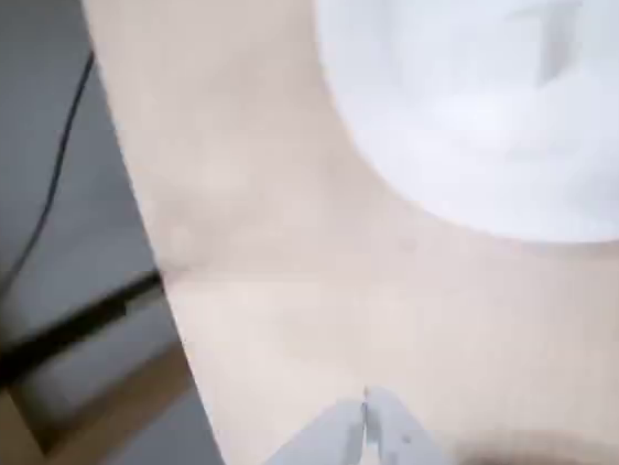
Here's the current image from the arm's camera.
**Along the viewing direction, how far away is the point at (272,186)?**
261mm

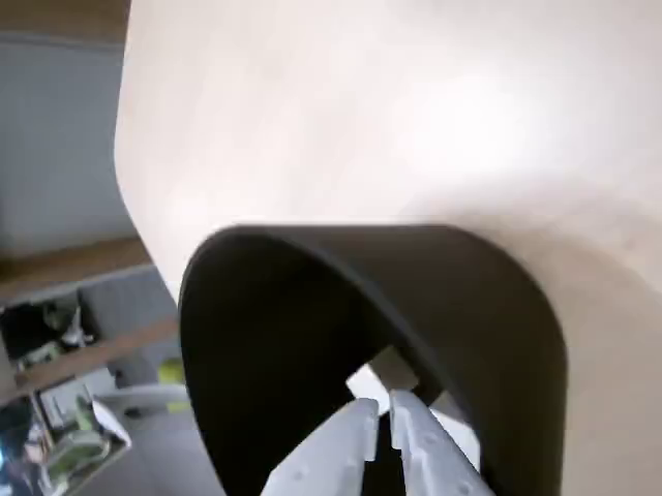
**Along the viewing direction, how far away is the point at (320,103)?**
192mm

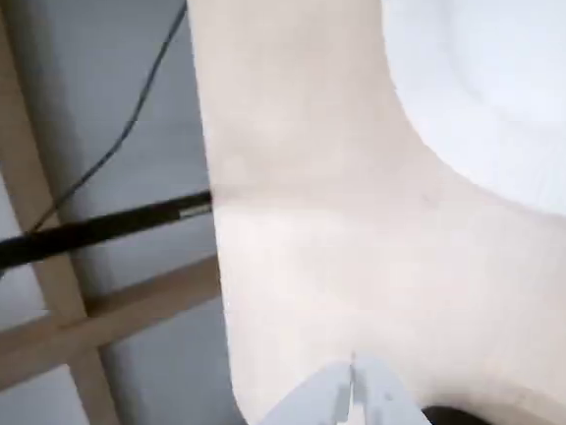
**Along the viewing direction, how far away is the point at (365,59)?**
223mm

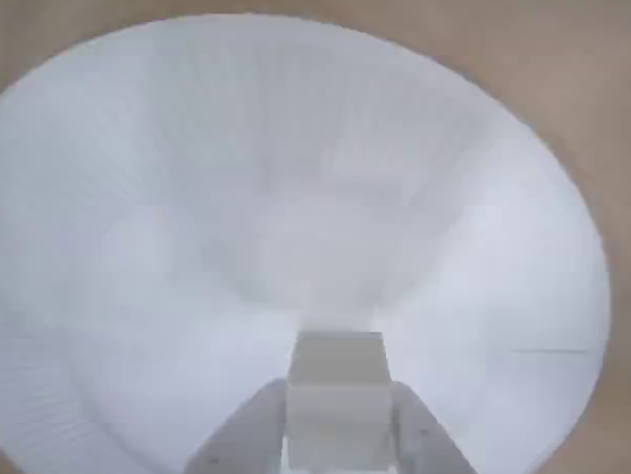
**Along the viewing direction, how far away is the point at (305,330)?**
122mm

